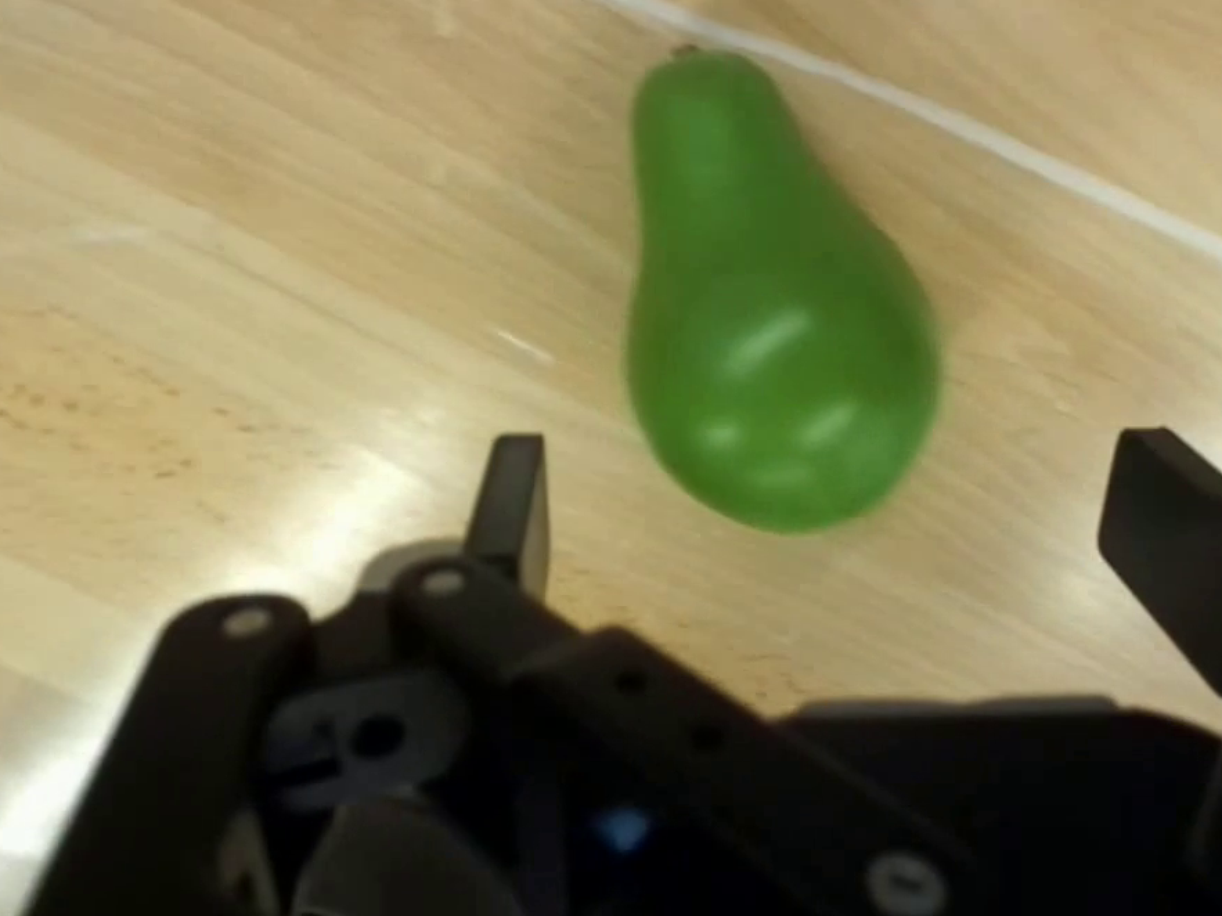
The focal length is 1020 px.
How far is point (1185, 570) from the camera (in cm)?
13.8
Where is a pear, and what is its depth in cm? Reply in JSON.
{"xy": [779, 343], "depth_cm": 17.7}
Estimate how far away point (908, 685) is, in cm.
26.9
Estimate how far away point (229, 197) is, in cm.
24.7
